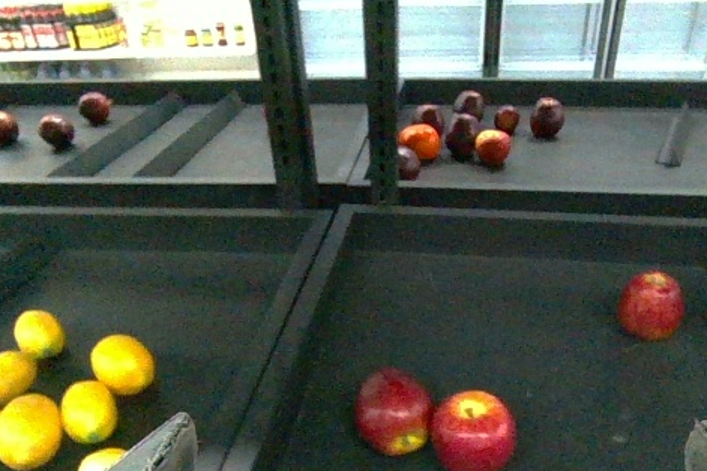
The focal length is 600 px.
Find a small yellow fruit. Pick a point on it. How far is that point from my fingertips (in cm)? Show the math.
Where the fingertips would meet: pixel (439, 439), depth ≈ 10.0 cm
Small yellow fruit: pixel (123, 365), depth ≈ 69.5 cm
Ahead = object depth − fingertip depth = 69.5 − 10.0 = 59.5 cm
Right of the fingertips ≈ -32.1 cm
Down from the fingertips ≈ 4.7 cm
Straight-line distance = √(ahead² + right² + down²) = √(59.5² + (-32.1)² + 4.7²) = 67.8 cm
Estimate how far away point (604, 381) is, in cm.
72.1
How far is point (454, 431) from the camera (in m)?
0.578
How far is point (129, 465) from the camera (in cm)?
8.3
